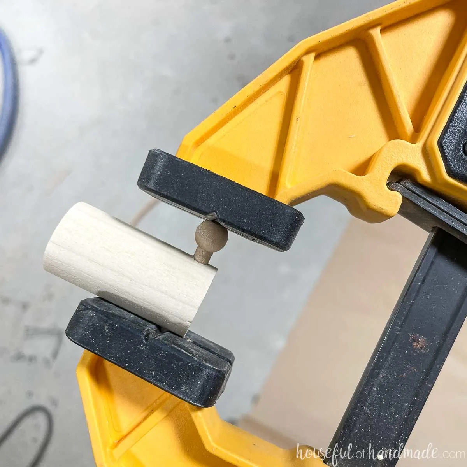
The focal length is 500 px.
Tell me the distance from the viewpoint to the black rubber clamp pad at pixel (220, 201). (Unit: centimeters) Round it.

19 centimeters.

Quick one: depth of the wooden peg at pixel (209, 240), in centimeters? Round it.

21 centimeters.

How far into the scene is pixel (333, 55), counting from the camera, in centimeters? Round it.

21 centimeters.

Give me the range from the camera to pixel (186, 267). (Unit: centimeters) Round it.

20 centimeters.

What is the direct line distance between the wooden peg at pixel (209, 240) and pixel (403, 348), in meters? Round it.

0.10 meters.

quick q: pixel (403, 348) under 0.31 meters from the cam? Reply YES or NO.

YES.

